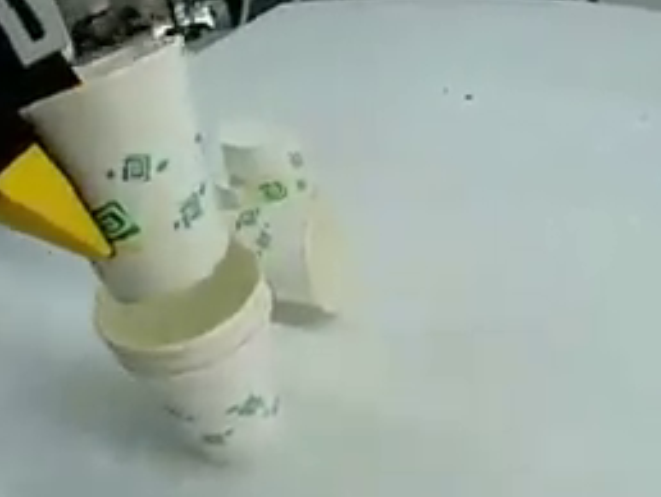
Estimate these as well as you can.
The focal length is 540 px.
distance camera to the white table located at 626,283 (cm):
32.2
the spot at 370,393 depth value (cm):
28.5
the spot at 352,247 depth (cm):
39.2
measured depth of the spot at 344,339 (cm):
32.0
